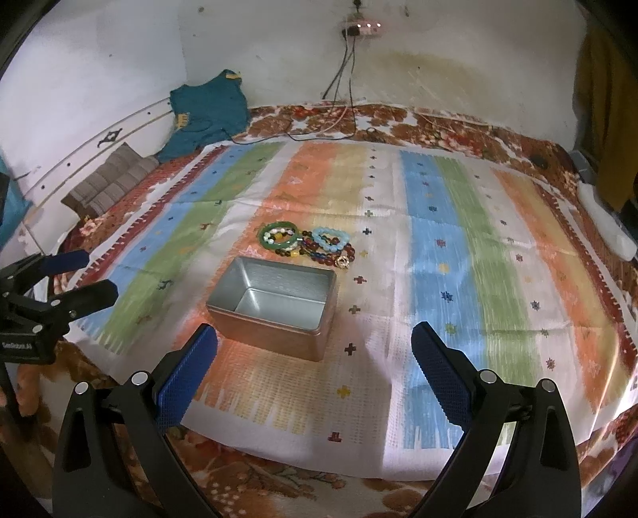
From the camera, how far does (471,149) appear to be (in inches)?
28.27

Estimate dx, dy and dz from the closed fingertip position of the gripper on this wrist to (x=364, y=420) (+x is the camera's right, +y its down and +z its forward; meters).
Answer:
(0.047, 0.128, 0.082)

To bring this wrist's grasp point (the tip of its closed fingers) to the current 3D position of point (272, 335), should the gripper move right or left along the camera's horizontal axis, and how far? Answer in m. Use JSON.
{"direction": "left", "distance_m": 0.051}

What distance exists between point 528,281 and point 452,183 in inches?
13.21

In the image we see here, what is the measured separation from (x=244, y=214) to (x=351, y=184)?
0.833 feet

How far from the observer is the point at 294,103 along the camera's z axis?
1009 mm

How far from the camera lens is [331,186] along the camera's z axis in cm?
55.0

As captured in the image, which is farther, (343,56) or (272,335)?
(343,56)

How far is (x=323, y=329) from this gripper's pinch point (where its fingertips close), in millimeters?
131

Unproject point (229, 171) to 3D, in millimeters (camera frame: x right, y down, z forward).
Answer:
(-260, -262, 655)

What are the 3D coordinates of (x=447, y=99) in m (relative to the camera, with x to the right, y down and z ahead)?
(0.567, -0.706, 0.789)

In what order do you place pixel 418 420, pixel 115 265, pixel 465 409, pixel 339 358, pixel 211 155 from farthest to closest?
pixel 211 155 → pixel 115 265 → pixel 339 358 → pixel 418 420 → pixel 465 409

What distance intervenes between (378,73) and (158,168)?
3.233 ft

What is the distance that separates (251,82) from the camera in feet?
3.155

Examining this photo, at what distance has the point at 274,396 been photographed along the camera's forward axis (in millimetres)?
240

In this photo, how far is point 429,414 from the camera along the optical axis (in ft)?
0.693

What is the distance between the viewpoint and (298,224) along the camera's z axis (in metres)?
0.462

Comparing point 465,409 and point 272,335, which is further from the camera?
point 272,335

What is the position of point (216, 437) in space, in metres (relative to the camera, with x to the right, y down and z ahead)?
(-0.109, 0.190, 0.196)

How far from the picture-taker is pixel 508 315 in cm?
29.1

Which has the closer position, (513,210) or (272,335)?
(272,335)

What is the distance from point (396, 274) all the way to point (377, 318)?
0.089m

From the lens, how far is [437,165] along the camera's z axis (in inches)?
24.94

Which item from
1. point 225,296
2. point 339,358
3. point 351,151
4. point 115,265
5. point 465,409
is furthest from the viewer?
point 351,151

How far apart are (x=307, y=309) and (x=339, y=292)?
5.3 centimetres

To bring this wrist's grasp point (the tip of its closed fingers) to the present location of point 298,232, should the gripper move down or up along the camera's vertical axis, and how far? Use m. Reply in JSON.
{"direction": "up", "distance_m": 0.088}

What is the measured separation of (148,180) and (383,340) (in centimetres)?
88.8
